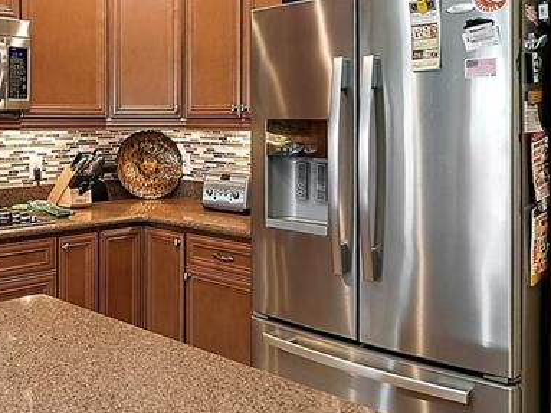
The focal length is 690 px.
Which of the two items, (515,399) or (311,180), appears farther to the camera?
(311,180)

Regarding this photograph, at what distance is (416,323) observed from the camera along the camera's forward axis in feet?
8.39

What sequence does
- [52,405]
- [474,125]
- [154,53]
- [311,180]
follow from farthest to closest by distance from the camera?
[154,53] → [311,180] → [474,125] → [52,405]

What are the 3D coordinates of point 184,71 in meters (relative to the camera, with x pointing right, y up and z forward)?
(-0.51, 0.75, 3.80)

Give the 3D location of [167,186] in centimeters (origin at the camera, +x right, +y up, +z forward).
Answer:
(-66, 12, 420)

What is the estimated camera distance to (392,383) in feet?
8.62

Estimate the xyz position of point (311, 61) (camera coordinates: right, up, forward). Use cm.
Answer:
(13, 56, 269)

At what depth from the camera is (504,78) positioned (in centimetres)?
229

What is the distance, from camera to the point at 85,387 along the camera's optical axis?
53.2 inches

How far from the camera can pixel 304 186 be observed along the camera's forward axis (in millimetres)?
2928

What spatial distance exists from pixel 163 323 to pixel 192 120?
3.53 ft

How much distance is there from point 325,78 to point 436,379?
108 centimetres

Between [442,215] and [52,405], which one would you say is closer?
[52,405]

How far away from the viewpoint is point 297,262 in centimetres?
282

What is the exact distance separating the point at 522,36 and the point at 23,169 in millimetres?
2640

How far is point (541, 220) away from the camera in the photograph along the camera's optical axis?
2.45m

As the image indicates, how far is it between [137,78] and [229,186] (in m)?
0.81

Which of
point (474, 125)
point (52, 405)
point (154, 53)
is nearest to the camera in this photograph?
point (52, 405)

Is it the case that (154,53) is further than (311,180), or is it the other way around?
(154,53)

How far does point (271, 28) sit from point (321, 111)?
41 cm

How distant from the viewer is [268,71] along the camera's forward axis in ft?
9.28

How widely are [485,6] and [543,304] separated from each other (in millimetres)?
995

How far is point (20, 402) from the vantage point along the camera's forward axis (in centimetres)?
125
